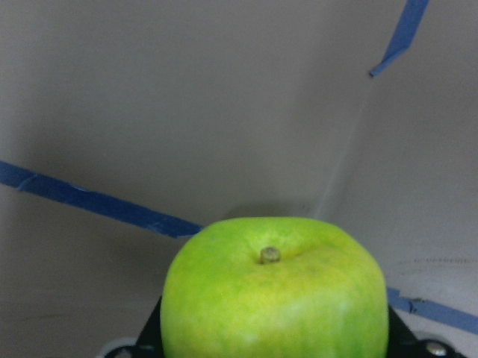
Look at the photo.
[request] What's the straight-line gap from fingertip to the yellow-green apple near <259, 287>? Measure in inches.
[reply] Something like 2.2 inches.
